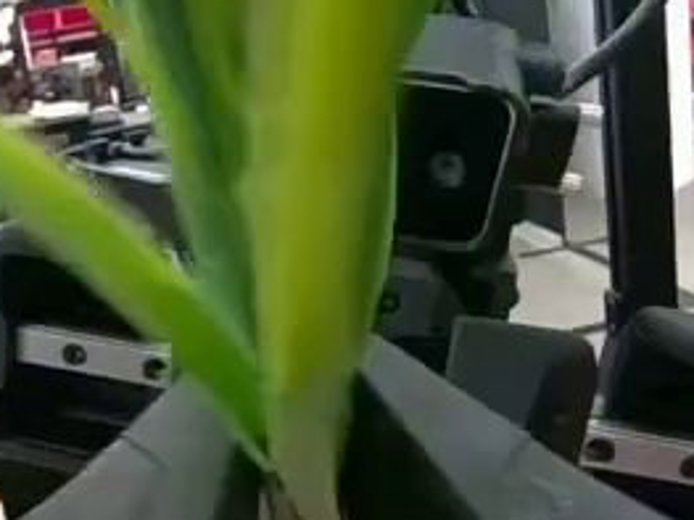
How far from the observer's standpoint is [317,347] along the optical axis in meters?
0.082

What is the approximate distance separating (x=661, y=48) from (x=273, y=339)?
565mm

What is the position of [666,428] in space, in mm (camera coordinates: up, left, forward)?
(-36, -68, 197)

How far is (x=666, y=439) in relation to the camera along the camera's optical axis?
0.637 feet

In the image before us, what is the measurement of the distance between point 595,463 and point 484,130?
0.075m

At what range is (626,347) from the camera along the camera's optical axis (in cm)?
19.9

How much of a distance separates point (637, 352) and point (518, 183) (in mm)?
44

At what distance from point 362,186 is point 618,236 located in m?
0.574

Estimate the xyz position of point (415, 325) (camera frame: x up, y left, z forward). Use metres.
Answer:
(-0.015, -0.015, 0.198)

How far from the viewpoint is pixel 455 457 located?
7.4 centimetres

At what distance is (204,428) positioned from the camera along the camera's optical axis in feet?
0.252

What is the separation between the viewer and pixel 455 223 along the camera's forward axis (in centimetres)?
20.2

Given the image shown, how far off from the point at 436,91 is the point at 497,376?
6.1 centimetres

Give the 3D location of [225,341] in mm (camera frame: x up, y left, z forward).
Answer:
(-8, 12, 84)

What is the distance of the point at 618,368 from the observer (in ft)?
0.649

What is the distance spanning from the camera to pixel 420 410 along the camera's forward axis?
0.083 m

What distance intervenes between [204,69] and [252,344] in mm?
28

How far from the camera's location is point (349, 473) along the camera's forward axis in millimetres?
95
